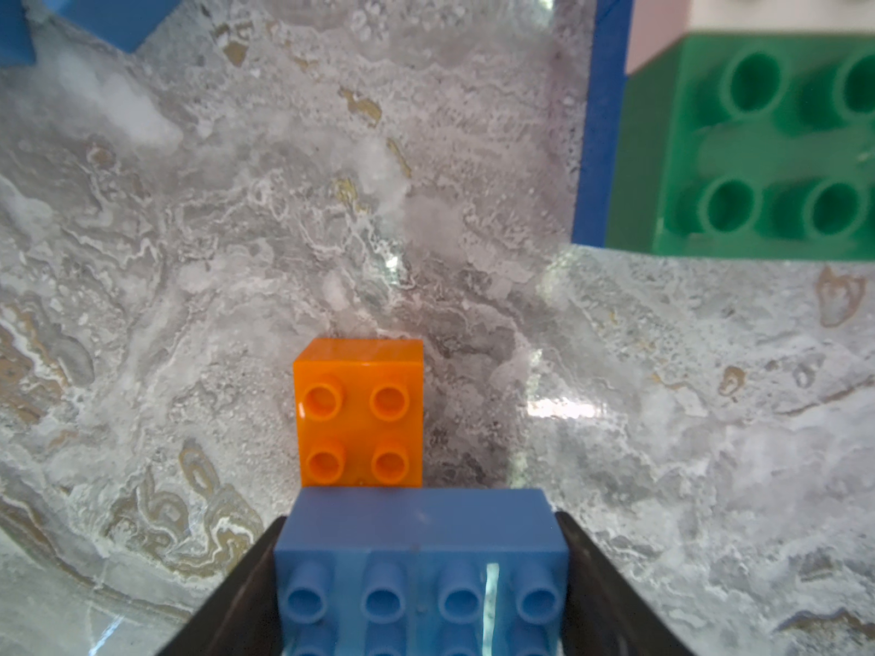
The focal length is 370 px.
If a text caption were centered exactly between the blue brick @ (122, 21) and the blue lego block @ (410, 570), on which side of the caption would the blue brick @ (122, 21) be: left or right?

Left.

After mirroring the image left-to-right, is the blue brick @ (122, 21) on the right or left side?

Right.

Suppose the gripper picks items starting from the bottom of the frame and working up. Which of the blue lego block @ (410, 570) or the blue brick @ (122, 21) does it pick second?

The blue brick.

